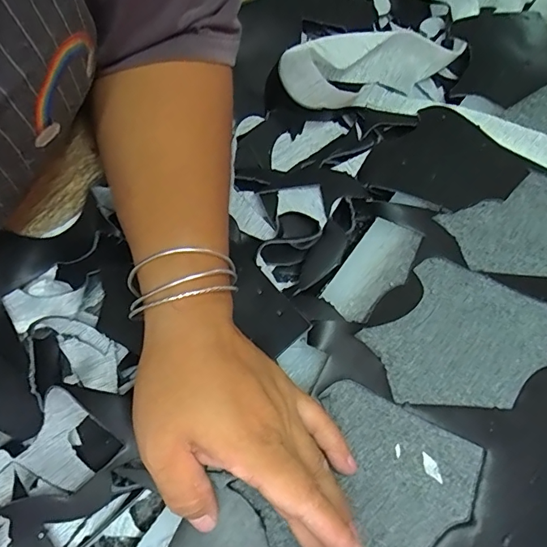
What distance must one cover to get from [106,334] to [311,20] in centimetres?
31.9

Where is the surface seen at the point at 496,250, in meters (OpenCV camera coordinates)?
(0.171, -0.018, 0.338)

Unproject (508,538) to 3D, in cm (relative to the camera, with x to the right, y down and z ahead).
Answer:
(13.6, 15.4, 25.6)

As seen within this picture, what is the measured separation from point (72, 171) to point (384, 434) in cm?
28.2

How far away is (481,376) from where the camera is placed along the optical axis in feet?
0.980

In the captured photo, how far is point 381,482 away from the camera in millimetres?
268

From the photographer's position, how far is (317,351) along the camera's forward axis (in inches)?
11.34

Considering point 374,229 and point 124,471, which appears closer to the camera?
point 124,471

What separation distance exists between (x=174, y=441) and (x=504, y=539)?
200mm

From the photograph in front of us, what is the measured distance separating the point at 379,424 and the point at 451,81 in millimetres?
343

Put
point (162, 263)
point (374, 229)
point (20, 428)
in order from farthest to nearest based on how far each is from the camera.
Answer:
point (374, 229), point (20, 428), point (162, 263)

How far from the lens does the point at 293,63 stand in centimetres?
34.0

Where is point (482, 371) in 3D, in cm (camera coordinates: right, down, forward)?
(14.2, 6.7, 30.0)

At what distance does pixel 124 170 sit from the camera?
0.264m

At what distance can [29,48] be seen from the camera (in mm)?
187

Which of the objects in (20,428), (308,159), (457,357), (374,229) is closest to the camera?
(20,428)

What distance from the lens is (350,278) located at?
0.317 m

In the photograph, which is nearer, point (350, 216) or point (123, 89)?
point (123, 89)

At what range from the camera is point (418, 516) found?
262 millimetres

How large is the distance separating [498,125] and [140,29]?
0.294 metres

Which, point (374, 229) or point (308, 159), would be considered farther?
point (308, 159)

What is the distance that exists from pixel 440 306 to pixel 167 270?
193 millimetres

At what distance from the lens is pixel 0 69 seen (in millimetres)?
182
